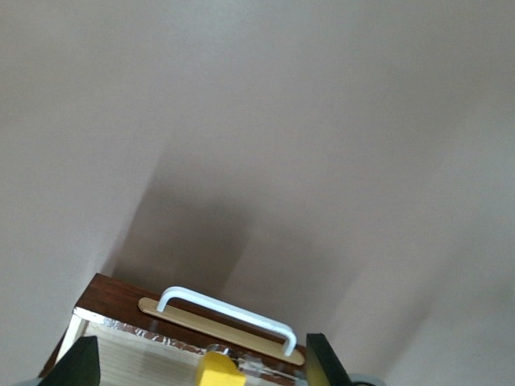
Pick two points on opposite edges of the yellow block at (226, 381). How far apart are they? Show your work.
True size ≈ 5.4 cm
Edge pixels: (197, 376), (244, 385)
Size in the image = √((244 - 197)² + (385 - 376)²) = 48 px
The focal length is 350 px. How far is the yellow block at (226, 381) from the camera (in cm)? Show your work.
Distance from the camera = focal length · true size / size in the image = 350 · 5.4 / 48 = 39.4 cm
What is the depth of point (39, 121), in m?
0.46
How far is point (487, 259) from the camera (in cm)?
55.6
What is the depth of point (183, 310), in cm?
40.4
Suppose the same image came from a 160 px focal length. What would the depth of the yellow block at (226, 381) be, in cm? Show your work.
Distance from the camera = focal length · true size / size in the image = 160 · 5.4 / 48 = 18.0 cm
